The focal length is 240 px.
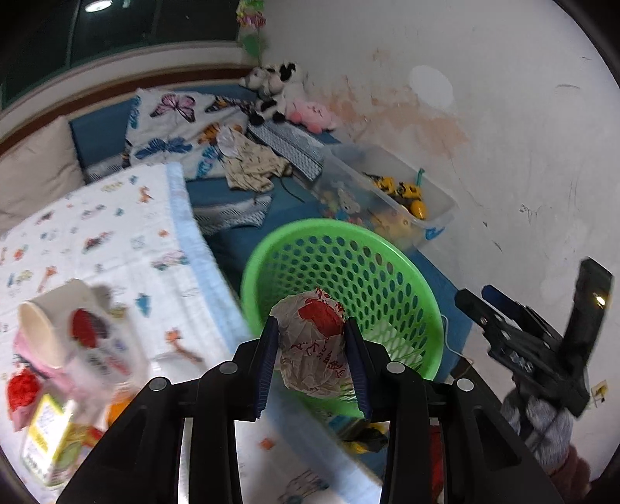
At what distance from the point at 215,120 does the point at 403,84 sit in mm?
808

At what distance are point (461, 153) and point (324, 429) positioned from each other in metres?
0.843

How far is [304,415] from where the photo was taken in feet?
0.605

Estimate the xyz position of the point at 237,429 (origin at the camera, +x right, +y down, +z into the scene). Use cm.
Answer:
(-6.2, 14.4, 16.4)

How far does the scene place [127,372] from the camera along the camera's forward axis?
14.1 centimetres

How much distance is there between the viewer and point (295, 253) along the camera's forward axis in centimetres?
34.8

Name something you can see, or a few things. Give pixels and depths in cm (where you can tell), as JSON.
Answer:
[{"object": "crumpled paper wrapper", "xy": [316, 345], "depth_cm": 10.9}, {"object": "paper cup", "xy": [50, 326]}]

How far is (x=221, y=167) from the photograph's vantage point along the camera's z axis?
2.882ft

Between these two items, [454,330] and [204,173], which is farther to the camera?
[204,173]

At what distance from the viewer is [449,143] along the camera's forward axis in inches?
25.05

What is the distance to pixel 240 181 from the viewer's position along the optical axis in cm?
87.0

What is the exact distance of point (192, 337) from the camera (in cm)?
20.9

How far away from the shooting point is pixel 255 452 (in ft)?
0.505

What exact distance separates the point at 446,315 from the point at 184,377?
2.518 feet

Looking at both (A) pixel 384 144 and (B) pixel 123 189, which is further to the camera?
(A) pixel 384 144

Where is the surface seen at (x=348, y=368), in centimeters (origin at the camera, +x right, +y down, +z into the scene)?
(1.9, 5.0, 10.6)
